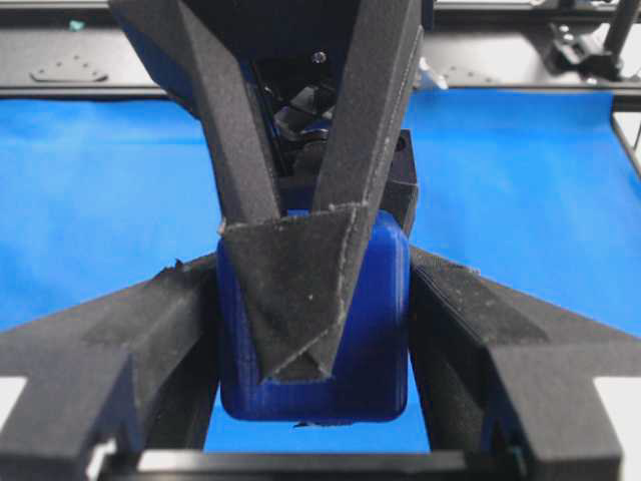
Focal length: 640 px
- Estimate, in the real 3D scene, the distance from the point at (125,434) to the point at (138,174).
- Around 477 mm
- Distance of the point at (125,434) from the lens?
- Around 89 mm
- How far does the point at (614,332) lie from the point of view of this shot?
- Around 97 mm
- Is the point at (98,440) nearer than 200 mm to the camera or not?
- Yes
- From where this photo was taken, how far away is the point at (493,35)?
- Around 712 mm
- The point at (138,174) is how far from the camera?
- Around 543 mm
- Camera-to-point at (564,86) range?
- Around 619 mm
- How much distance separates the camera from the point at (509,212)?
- Around 519 mm
